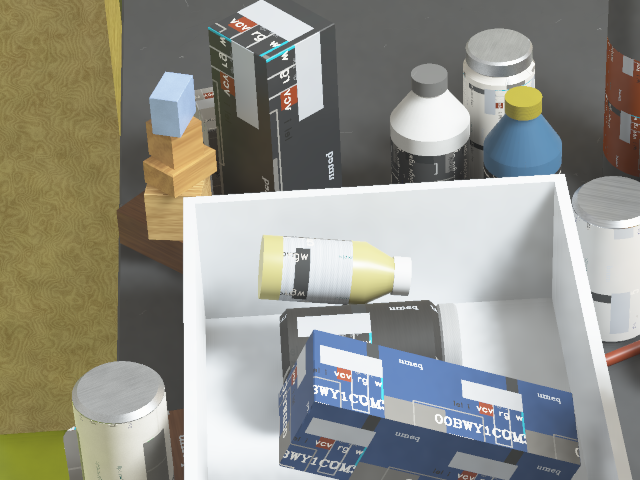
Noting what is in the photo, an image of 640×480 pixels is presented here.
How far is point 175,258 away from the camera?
1.964m

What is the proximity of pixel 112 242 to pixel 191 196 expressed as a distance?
1.017m

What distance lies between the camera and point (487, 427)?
5.347 ft

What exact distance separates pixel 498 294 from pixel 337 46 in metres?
0.413

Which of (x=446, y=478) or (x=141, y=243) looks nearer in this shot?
(x=446, y=478)

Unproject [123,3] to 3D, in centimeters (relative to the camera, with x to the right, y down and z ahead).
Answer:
(-19.3, -23.2, 231.2)

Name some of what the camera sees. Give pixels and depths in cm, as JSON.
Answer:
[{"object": "block", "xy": [172, 104], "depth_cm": 186.8}]

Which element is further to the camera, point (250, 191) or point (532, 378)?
point (250, 191)

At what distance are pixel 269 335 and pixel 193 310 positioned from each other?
0.167 meters

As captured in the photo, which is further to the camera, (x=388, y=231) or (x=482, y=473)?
(x=388, y=231)

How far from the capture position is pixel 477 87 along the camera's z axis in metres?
1.949

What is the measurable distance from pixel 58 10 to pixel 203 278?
2.956ft

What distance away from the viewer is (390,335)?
5.777 ft

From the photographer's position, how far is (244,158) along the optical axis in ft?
6.395

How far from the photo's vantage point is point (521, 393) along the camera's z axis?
166.6 cm

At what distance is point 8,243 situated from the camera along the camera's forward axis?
2.915 metres

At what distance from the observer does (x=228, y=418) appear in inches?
71.59

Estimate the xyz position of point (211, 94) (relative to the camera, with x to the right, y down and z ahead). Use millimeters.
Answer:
(-94, -126, 2049)
